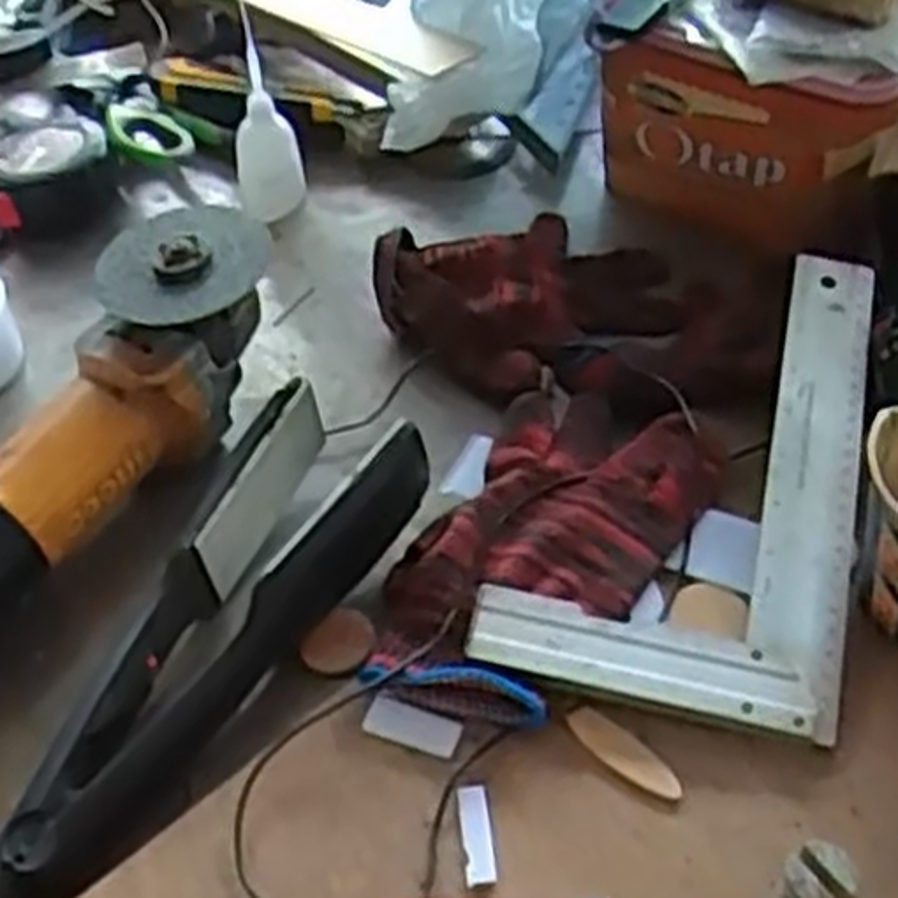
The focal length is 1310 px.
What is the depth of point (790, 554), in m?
0.60
